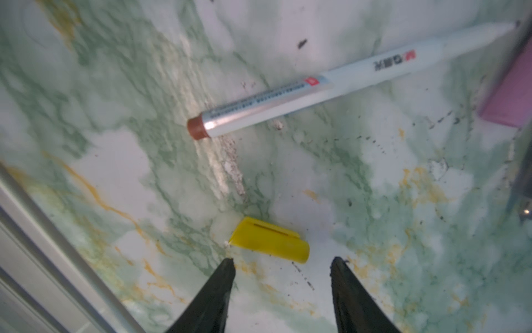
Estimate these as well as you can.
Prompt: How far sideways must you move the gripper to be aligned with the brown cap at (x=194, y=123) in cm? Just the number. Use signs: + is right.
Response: -3

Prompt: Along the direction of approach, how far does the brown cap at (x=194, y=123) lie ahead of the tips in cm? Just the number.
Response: 1

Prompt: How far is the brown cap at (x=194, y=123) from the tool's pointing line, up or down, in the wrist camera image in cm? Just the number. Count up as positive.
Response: 7

